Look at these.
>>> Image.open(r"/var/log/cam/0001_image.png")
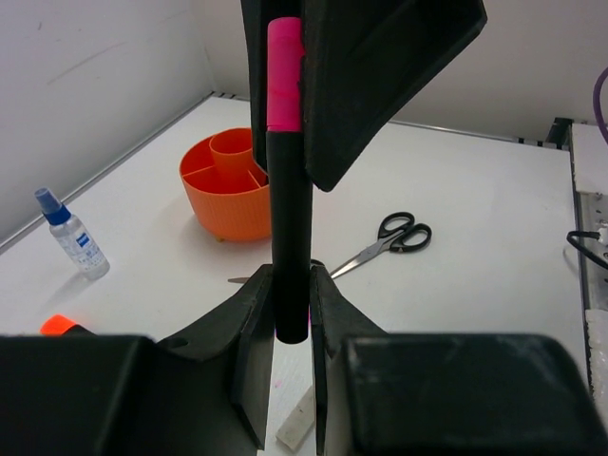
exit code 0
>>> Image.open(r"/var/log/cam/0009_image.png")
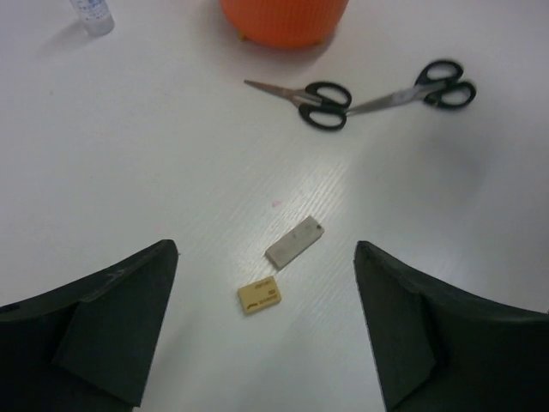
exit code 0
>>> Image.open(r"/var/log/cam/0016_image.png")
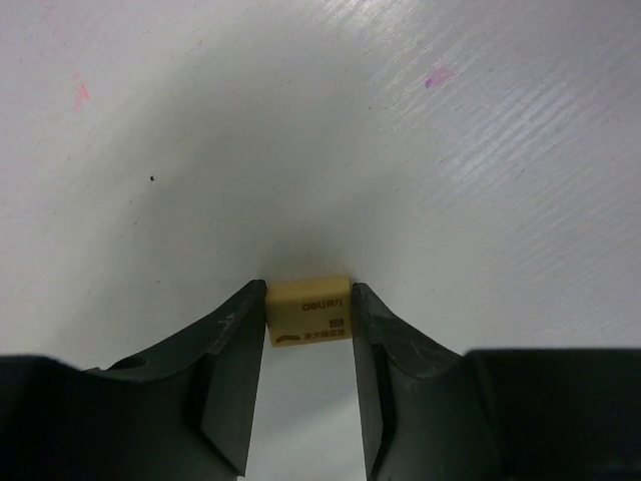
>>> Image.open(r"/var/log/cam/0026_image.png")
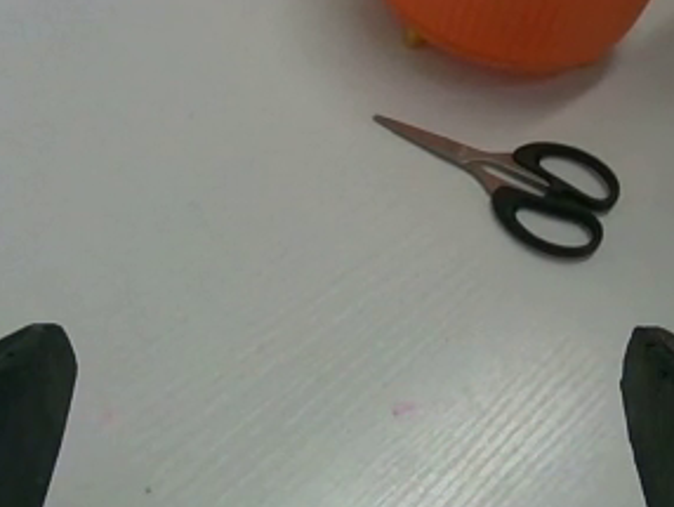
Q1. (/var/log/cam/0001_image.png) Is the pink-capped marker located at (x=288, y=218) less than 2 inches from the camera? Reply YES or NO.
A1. NO

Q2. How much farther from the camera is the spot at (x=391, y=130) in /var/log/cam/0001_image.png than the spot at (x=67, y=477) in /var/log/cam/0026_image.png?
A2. 13.3 inches

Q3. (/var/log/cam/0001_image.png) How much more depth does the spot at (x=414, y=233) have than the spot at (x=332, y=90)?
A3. 14.7 inches

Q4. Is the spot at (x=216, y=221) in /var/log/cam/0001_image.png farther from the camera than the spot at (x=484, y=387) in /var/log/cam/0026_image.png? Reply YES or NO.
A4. YES

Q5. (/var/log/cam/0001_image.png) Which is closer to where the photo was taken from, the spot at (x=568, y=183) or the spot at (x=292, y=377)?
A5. the spot at (x=292, y=377)

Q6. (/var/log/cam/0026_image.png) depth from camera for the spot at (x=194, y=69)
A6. 16.9 inches

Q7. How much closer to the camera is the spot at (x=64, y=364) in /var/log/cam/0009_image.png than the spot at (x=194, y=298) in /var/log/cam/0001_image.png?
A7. 14.0 inches

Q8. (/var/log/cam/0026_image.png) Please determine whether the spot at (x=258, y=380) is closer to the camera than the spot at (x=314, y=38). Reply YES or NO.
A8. YES

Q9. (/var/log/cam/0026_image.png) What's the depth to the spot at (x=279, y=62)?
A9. 17.2 inches

